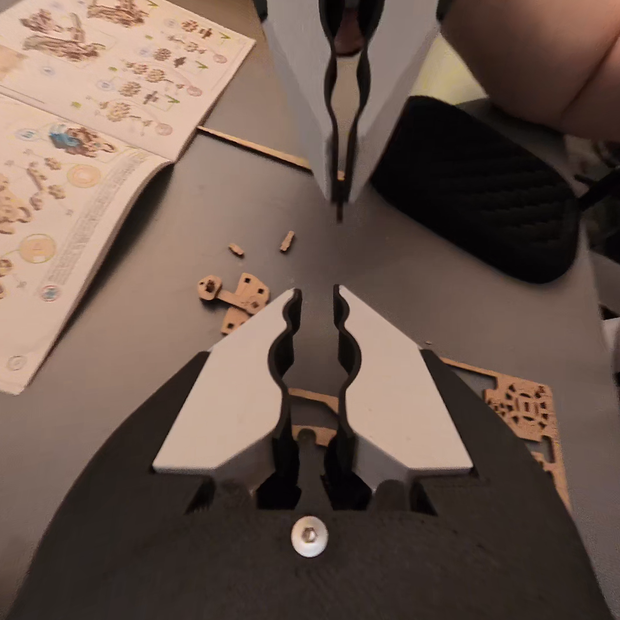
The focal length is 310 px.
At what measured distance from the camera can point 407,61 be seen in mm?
110

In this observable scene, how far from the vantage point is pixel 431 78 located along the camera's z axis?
0.31 meters

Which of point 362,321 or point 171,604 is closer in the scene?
point 171,604

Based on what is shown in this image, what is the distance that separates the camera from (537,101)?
0.925 feet

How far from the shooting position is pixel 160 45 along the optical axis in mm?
242

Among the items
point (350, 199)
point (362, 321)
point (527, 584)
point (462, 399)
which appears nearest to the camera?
point (527, 584)

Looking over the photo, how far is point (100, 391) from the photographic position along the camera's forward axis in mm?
145

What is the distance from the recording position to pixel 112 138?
19.7cm

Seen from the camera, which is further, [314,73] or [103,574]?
[314,73]

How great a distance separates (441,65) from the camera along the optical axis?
326 millimetres

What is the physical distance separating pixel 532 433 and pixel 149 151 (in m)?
0.29

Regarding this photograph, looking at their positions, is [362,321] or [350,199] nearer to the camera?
[362,321]

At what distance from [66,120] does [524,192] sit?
0.32 m

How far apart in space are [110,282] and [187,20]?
0.24 m

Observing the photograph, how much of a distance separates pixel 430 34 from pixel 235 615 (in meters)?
0.16

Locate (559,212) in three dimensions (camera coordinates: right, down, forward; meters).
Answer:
(0.199, -0.077, 0.244)

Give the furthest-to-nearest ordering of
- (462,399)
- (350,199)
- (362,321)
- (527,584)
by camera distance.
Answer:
(350,199)
(362,321)
(462,399)
(527,584)

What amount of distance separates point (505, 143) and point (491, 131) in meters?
0.02

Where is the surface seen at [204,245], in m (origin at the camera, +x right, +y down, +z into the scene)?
(-0.061, -0.037, 0.186)

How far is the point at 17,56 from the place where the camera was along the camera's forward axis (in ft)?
0.67

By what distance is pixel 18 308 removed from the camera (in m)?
0.15

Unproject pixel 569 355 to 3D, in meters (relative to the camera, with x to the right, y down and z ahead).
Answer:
(0.183, 0.032, 0.213)

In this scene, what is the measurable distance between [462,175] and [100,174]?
236 millimetres
